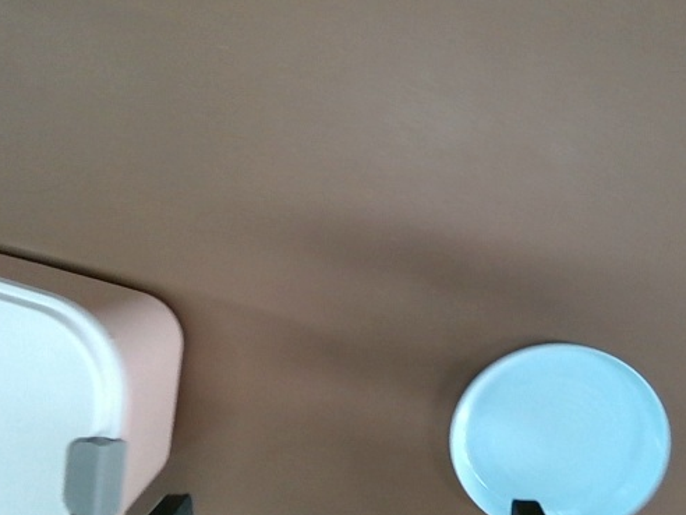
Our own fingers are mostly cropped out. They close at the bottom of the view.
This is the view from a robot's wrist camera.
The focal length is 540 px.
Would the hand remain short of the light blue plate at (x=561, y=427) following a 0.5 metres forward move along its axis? no
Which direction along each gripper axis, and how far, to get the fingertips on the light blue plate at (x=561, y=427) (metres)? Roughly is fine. right: 0.16 metres / down: 0.08 metres / forward: 0.31 metres
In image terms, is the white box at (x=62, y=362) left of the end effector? yes
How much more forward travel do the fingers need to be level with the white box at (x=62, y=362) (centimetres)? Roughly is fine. approx. 19 centimetres
